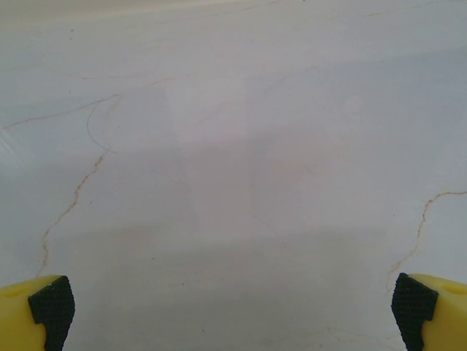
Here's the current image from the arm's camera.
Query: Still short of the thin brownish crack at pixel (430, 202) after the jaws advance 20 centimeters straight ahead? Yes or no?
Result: No
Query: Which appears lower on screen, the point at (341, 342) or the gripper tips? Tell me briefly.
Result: In the 2D image, the point at (341, 342) appears lower than the gripper tips.
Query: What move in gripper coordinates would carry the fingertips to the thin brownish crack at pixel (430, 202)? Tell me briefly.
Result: You'd move 11.4 centimeters right, 2.5 centimeters down and 9.1 centimeters forward.
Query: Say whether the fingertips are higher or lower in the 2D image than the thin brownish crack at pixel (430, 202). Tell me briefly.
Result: In the 2D image, the fingertips appear lower than the thin brownish crack at pixel (430, 202).
